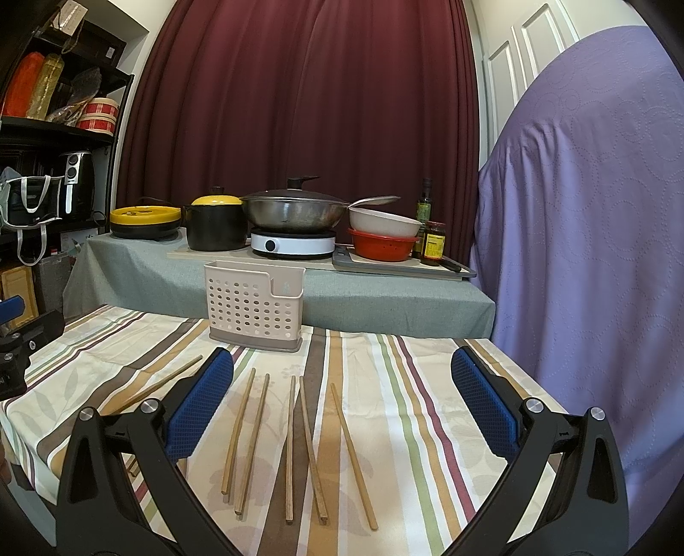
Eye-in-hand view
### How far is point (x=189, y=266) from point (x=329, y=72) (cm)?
approx 98.0 cm

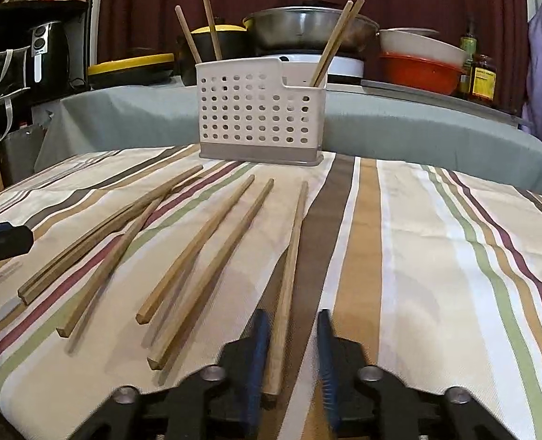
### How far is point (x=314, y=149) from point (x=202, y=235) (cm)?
approx 23.0 cm

